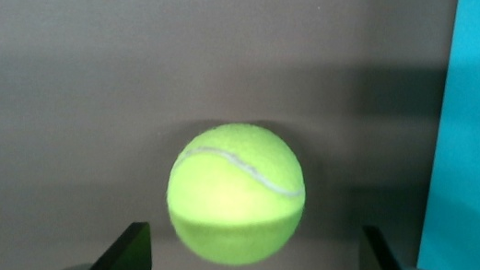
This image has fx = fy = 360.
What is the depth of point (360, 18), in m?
0.19
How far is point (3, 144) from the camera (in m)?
0.19
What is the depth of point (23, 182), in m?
0.20
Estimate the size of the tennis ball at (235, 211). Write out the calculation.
Actual size ≈ 6.3 cm
Edge pixels: (235, 123), (235, 264)
Size in pixels = 264 - 123 = 141 px
